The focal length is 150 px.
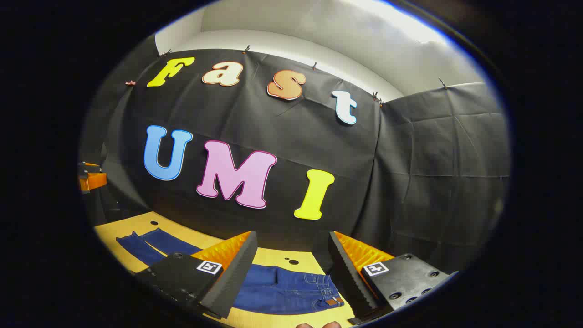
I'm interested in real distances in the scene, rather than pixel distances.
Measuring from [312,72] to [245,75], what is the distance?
0.417 m

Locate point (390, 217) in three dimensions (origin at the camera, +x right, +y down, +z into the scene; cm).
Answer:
(52.3, 29.9, 60.3)

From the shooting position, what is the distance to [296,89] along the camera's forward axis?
2.310 feet

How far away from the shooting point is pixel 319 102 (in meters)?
0.719

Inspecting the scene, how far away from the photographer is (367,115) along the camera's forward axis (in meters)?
0.802

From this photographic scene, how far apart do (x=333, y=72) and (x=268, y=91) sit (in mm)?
552

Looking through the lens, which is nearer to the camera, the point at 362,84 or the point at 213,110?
the point at 213,110

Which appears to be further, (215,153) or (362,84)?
(362,84)

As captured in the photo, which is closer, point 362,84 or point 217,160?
point 217,160

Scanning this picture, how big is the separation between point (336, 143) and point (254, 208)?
1.835 feet

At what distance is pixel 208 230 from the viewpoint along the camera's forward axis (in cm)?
62.9

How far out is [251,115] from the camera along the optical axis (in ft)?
2.105

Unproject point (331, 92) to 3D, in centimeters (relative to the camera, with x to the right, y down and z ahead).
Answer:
(23.9, -51.2, 74.8)

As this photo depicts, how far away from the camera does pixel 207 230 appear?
62.7 centimetres

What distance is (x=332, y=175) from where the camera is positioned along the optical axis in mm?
717

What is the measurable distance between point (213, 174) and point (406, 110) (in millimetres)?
1156

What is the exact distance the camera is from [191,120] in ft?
2.007

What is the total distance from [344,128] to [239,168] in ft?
1.978

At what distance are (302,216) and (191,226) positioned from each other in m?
0.620

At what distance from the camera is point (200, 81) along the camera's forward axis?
0.601 metres

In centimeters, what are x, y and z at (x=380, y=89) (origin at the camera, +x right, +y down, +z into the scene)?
(76.4, -77.4, 91.8)
